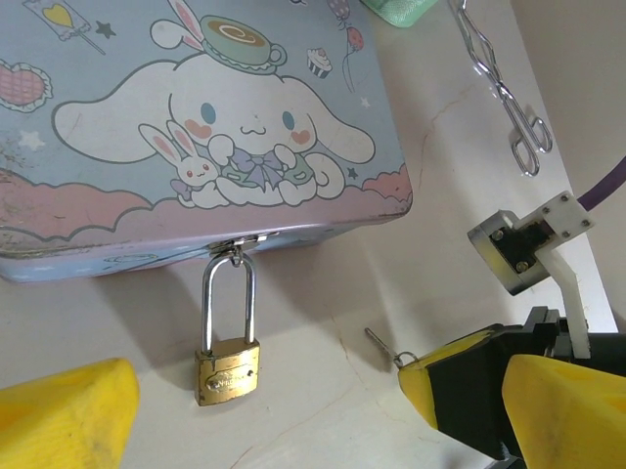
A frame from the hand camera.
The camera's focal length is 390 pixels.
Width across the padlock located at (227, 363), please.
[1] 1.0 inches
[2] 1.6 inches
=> [1]
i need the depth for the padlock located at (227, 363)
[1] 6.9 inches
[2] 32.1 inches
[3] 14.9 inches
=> [1]
